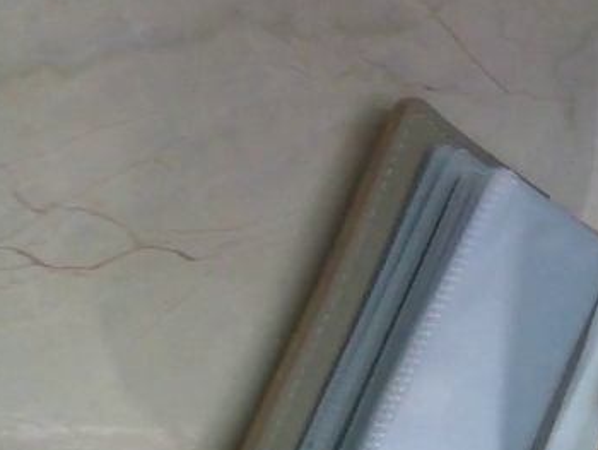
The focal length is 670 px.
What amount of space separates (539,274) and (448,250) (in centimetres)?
2.8

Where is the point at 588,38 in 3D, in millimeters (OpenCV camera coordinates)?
(75, -48, 176)

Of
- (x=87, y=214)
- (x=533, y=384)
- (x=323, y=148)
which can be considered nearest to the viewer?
(x=87, y=214)

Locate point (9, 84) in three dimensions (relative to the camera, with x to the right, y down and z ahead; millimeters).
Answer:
(-47, -23, 106)

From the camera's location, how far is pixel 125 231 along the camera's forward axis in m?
0.12

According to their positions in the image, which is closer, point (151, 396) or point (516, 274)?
point (151, 396)

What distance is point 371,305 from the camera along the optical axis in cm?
14.6

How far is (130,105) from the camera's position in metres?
0.12

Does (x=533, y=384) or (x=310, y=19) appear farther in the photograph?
(x=533, y=384)

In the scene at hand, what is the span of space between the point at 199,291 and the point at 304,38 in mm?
54

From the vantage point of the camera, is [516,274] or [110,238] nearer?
[110,238]

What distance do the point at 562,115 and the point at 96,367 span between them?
13.0 centimetres

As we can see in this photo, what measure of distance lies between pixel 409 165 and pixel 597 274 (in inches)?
2.60

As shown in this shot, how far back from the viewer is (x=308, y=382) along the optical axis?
5.71 inches

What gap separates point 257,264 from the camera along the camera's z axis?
13.7 cm

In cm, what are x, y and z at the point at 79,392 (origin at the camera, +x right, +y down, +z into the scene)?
(-4.1, 3.1, 12.2)

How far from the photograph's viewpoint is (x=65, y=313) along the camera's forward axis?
4.65 inches

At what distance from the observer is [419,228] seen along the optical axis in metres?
0.15

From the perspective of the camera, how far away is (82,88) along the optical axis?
112 mm

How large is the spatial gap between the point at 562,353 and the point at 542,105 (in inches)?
2.48

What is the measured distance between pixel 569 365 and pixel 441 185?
6.8 centimetres

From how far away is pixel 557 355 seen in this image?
0.17 meters

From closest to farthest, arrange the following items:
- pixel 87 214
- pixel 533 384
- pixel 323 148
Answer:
pixel 87 214
pixel 323 148
pixel 533 384
